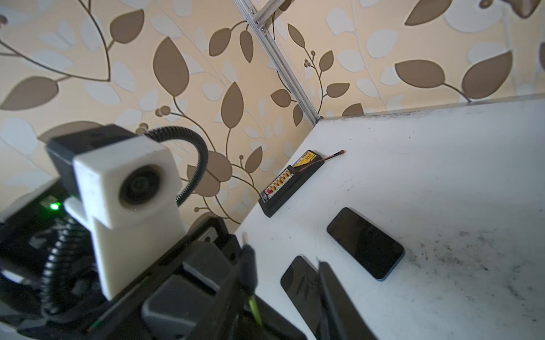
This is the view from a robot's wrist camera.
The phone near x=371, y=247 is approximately 7 centimeters in width.
